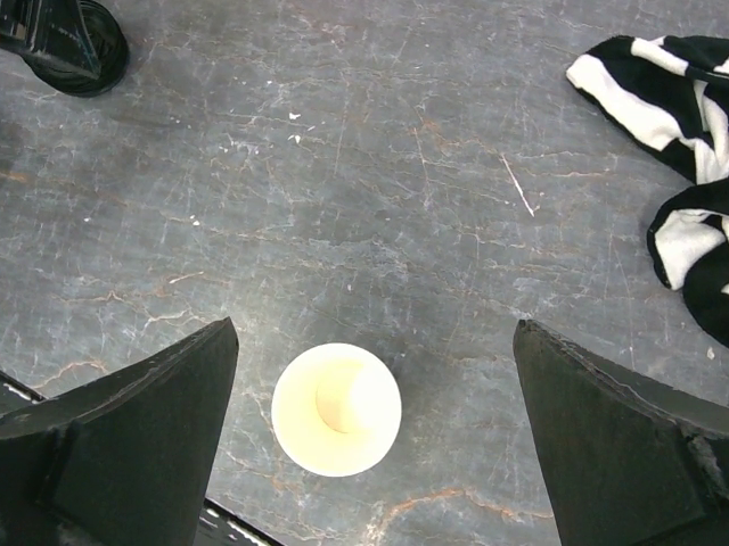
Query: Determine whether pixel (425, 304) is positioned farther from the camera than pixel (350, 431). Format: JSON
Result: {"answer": true}
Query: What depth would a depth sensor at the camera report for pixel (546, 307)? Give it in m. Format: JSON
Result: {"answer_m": 0.447}
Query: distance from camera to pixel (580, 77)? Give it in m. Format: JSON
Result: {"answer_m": 0.471}
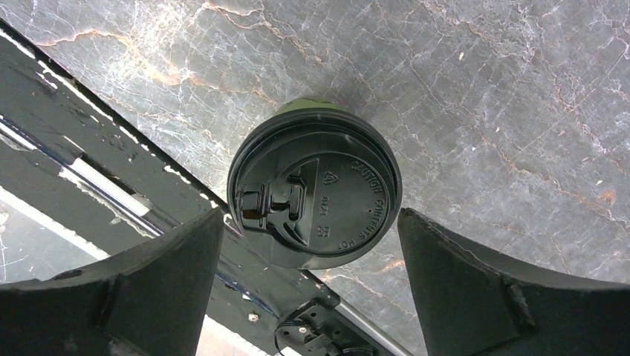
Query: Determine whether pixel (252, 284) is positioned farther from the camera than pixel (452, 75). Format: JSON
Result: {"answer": true}
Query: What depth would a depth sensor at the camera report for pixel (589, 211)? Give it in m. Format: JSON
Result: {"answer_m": 0.312}
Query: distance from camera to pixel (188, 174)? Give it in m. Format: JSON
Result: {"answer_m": 0.276}
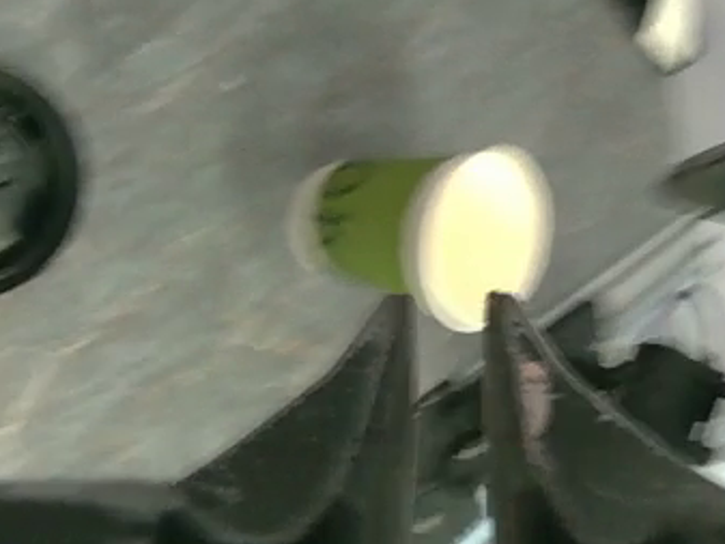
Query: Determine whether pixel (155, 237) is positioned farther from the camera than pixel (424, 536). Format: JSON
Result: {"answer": false}
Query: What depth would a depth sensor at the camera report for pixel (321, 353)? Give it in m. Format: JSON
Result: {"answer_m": 0.540}
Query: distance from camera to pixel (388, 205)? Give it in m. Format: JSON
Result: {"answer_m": 0.453}
